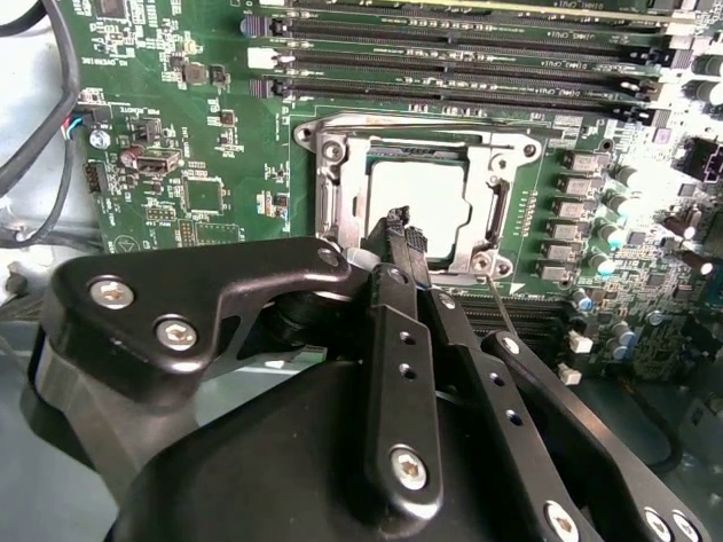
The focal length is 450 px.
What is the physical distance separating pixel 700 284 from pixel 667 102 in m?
0.102

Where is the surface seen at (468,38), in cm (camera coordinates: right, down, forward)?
(4.0, -8.7, 16.8)

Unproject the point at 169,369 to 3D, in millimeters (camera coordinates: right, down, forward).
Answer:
(-28, 15, 67)

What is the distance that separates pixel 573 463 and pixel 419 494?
0.049 meters

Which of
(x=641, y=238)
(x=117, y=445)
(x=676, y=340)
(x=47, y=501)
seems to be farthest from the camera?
(x=676, y=340)

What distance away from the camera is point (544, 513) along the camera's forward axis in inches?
2.55

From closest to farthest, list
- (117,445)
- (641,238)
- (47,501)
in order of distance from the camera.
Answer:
(117,445), (47,501), (641,238)

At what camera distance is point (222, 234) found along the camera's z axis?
0.690 feet

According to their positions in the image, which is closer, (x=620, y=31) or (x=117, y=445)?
(x=117, y=445)

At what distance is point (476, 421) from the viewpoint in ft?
0.279

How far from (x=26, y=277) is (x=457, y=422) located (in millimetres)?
253

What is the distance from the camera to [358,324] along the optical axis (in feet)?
0.369

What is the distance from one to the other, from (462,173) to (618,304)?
10.9 centimetres

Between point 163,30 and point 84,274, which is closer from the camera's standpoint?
point 84,274

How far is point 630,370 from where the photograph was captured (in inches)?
9.53

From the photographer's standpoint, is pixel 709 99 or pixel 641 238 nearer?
pixel 709 99

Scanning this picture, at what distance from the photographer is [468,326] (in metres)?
0.116

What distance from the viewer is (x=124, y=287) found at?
7.5 centimetres

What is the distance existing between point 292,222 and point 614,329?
17.0cm

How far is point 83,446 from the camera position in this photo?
0.239 ft

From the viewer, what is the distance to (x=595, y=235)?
20.7cm

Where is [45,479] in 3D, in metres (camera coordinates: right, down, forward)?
(-0.122, 0.080, 0.173)

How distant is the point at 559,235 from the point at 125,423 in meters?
0.185
